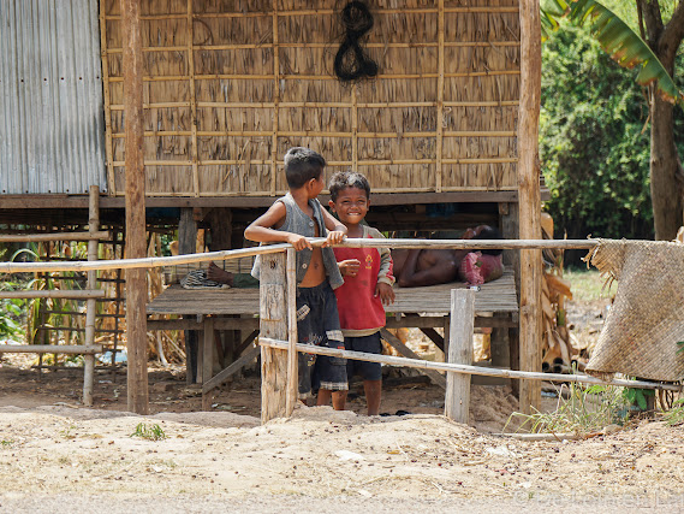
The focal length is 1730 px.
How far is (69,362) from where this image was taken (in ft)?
72.8

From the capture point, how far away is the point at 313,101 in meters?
15.9

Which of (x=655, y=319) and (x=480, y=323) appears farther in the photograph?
(x=480, y=323)

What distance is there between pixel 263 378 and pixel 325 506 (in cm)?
274

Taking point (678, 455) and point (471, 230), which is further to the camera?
point (471, 230)

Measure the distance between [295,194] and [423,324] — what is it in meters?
5.85

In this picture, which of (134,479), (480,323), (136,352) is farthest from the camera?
(480,323)

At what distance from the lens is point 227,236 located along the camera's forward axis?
60.4 feet

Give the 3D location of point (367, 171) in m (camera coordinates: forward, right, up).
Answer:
(15.88, 0.23, 0.79)

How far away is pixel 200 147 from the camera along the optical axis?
629 inches

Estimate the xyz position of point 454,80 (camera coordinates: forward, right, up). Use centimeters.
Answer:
(1570, 103, 161)

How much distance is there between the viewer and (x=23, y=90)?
52.8 feet

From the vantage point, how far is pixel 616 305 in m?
9.04

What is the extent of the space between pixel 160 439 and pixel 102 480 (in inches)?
61.2

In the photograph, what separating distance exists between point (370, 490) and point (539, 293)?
612 cm

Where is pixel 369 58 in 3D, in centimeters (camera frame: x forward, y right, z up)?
(1566, 25, 180)

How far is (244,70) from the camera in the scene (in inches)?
625

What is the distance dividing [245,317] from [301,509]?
10.2 metres

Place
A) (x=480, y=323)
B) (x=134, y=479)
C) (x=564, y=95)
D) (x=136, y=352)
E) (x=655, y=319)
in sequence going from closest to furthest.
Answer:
(x=134, y=479) → (x=655, y=319) → (x=136, y=352) → (x=480, y=323) → (x=564, y=95)

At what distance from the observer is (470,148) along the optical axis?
1575cm

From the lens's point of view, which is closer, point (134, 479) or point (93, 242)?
point (134, 479)

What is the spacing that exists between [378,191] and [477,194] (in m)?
0.92

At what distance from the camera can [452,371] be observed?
29.9 feet
